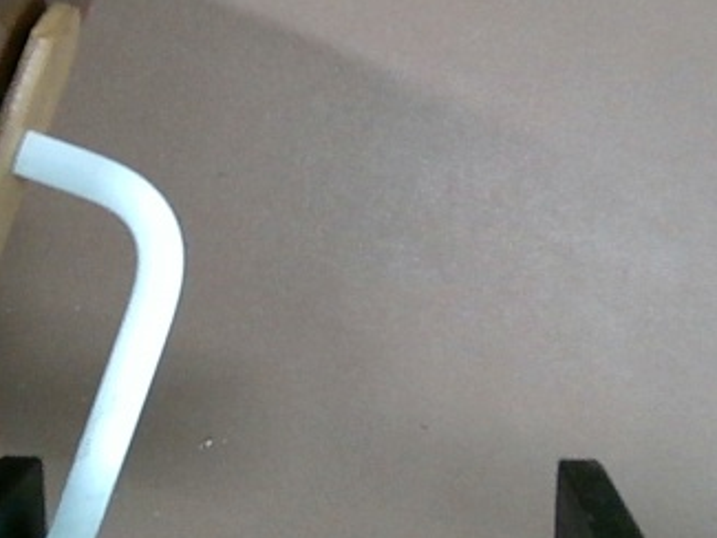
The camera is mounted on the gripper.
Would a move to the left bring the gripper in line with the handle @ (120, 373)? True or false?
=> true
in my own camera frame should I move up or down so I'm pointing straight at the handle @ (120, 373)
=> up
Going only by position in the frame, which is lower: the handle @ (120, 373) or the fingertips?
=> the fingertips
